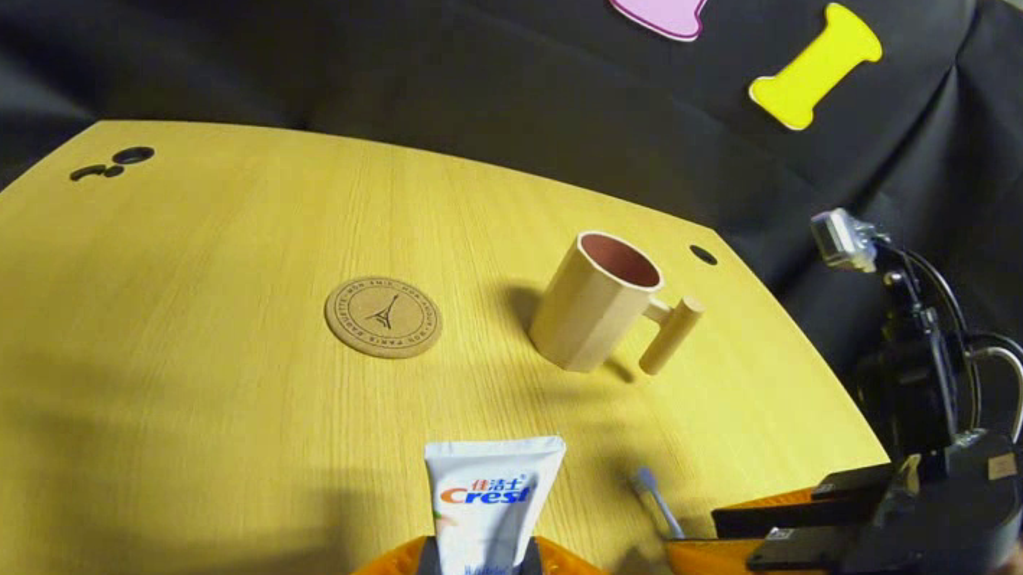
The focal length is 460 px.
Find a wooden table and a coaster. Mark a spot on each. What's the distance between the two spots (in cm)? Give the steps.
Wooden table: pixel (142, 388), depth ~ 22.9 cm
Coaster: pixel (384, 317), depth ~ 35.2 cm
Gap across the image ~ 14.5 cm
Depth gap = 35.2 - 22.9 = 12.3 cm
Distance = sqrt(gap across the image**2 + depth gap**2) = sqrt(14.5**2 + 12.3**2) = 19.0 cm
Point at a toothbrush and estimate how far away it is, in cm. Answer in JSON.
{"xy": [648, 486], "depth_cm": 31.4}
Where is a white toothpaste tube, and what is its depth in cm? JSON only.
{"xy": [481, 562], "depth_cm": 12.1}
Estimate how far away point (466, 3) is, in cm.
40.9
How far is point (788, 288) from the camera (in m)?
0.895
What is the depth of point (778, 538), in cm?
18.9
